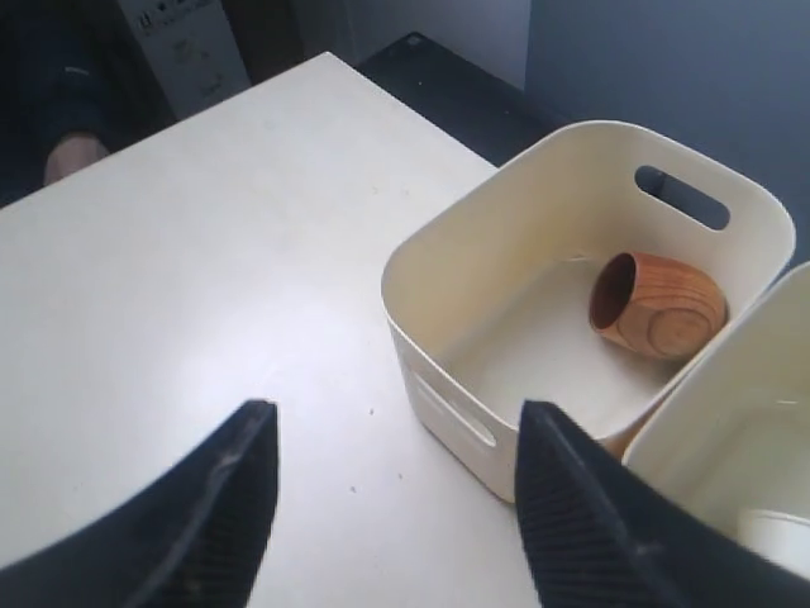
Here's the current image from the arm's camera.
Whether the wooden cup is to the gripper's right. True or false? true
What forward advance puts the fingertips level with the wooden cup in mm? 292 mm
